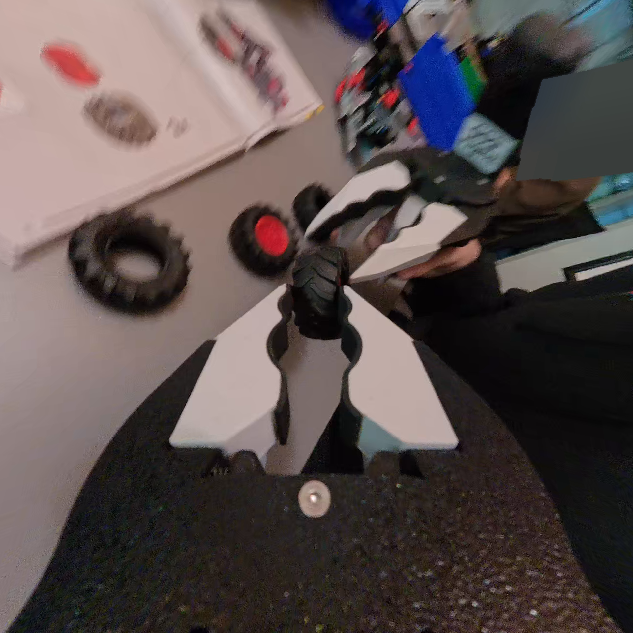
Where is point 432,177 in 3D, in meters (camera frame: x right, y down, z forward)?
(0.088, -0.106, 0.203)

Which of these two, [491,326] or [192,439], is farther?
[491,326]

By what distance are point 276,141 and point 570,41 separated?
0.230 metres

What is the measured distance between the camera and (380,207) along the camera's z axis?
211 mm

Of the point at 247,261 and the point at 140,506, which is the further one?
the point at 247,261

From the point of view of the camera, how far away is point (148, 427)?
0.218ft

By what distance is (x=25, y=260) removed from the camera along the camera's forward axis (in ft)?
0.424

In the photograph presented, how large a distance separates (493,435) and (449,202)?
185mm

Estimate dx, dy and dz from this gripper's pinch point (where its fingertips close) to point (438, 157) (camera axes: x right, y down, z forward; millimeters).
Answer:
(100, -115, 65)

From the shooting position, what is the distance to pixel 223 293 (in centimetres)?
19.8

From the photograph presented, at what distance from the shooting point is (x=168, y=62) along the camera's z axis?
20.4 cm

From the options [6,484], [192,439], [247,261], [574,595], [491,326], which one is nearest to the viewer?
[574,595]

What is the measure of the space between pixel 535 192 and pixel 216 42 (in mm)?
1243

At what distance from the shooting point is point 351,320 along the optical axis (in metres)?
0.106

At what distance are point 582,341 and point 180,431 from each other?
0.312 m

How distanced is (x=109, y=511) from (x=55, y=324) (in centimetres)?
12.4

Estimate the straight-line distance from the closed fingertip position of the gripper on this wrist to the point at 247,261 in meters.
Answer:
0.085

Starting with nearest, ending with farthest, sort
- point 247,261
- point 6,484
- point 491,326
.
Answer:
point 6,484, point 247,261, point 491,326

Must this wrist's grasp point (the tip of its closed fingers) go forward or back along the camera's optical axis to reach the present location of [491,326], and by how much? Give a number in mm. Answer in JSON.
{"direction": "forward", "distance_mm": 146}

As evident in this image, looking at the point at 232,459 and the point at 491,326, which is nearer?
the point at 232,459

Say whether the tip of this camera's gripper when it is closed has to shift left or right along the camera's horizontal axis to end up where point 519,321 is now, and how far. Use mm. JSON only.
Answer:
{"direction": "right", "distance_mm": 215}

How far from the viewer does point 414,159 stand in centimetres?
21.1

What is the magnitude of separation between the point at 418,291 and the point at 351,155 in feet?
0.737

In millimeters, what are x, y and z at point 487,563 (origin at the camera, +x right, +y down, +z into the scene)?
(27, 39, 42)

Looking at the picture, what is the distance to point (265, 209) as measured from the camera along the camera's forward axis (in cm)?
21.3

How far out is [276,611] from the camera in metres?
0.038

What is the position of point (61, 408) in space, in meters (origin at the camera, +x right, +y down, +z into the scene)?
(-0.121, 0.044, 0.126)
